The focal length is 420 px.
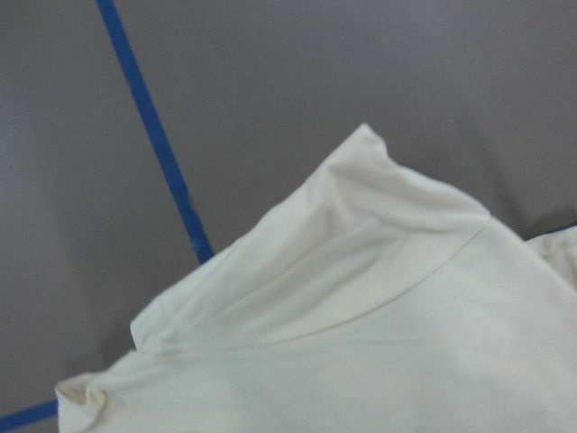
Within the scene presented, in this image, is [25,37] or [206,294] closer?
[206,294]

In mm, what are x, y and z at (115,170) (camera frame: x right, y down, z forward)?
(-101, -26, 242)

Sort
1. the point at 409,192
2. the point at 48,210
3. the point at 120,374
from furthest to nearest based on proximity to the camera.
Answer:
the point at 48,210
the point at 120,374
the point at 409,192

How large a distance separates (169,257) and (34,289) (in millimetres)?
90

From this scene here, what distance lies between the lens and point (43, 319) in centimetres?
25.1

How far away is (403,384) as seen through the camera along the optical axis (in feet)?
0.681

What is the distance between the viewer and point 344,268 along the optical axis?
208 mm

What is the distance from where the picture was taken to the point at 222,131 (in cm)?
23.0

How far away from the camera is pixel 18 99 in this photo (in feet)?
0.831

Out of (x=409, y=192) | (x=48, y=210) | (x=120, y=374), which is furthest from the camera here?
(x=48, y=210)

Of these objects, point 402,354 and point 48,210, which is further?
point 48,210

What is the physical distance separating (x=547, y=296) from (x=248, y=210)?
152 millimetres

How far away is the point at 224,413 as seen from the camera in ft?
0.728

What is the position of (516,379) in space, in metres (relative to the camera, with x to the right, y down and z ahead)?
(0.106, 0.077, 0.194)

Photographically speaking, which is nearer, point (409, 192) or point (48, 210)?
point (409, 192)

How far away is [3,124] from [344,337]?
240 mm

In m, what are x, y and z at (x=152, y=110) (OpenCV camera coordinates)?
(-0.078, -0.060, 0.238)

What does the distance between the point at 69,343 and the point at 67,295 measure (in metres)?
0.029

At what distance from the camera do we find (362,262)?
8.14 inches

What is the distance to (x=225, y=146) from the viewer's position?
0.230 metres

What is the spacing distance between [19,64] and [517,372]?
0.323 meters

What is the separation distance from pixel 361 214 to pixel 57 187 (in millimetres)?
181

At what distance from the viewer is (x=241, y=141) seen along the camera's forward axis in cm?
22.8
